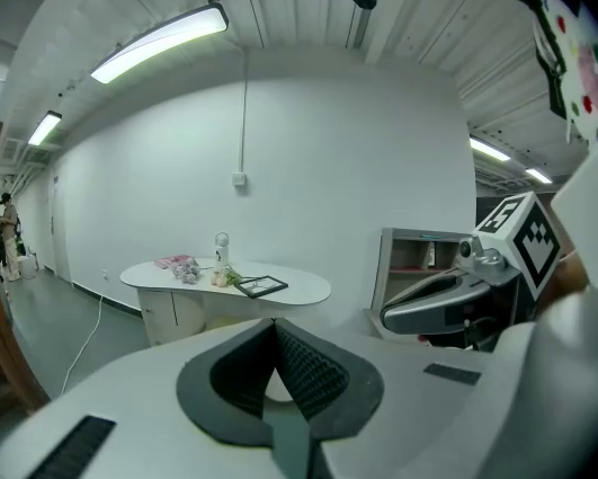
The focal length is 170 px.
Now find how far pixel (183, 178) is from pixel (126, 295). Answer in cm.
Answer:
144.8
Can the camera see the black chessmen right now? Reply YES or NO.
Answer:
NO
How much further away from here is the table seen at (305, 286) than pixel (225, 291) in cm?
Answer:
12.3
